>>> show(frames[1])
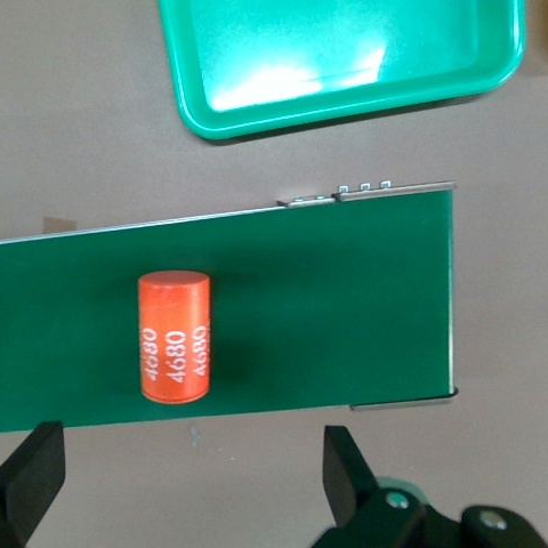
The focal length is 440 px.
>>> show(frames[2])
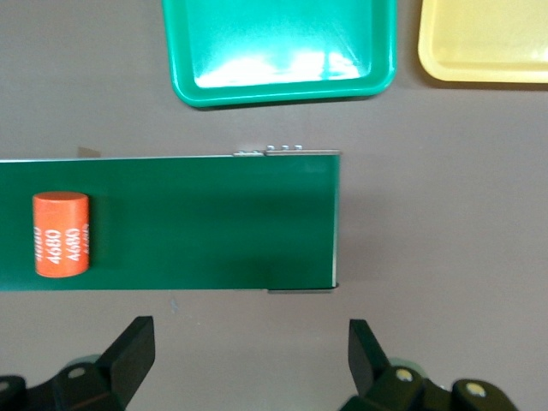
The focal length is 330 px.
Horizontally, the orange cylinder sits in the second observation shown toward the left.
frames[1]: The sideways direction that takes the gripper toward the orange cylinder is left.
